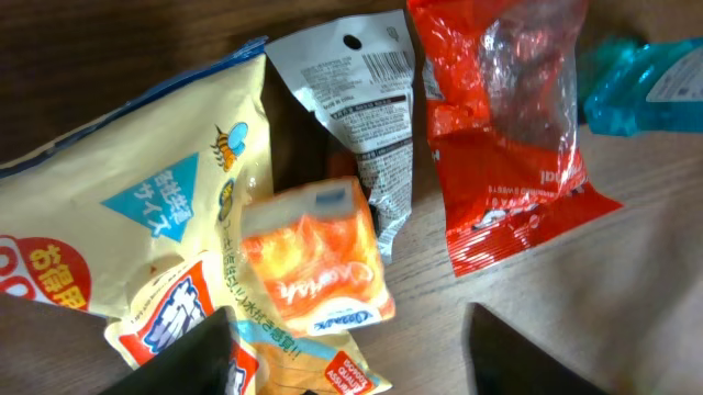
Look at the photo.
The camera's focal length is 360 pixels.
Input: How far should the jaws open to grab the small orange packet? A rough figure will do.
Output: 5 cm.
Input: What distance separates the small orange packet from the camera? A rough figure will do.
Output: 14 cm.
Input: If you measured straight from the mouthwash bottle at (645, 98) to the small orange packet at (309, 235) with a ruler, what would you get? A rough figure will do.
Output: 21 cm.
